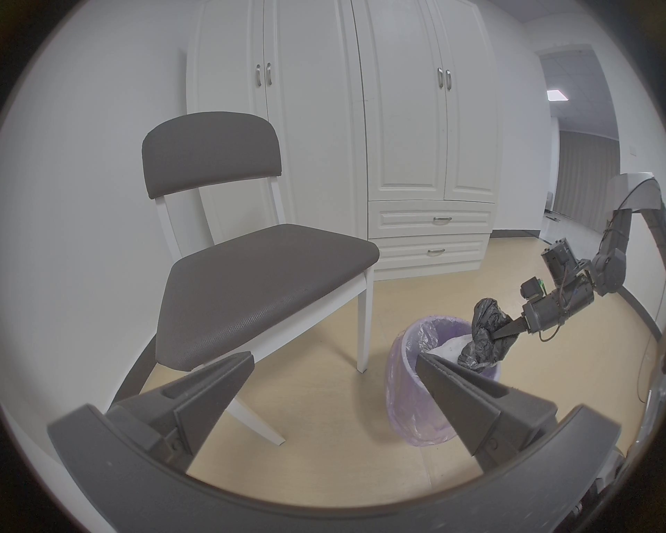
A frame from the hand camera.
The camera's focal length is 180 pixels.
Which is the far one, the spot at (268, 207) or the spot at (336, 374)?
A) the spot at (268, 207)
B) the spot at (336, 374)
A
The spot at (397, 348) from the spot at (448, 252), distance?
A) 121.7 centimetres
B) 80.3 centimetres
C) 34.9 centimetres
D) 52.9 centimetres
B
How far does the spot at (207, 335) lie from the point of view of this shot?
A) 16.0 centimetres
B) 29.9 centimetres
A
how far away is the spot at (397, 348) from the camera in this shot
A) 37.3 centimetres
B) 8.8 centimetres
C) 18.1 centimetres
A
